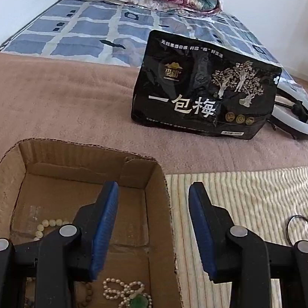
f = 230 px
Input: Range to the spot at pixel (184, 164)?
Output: 33.8 centimeters
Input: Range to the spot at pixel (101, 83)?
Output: 41.5 centimeters
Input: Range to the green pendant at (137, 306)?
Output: 19.1 centimeters
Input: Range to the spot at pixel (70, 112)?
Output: 35.3 centimeters
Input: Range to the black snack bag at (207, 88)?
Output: 34.0 centimeters
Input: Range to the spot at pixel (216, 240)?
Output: 7.5 centimeters
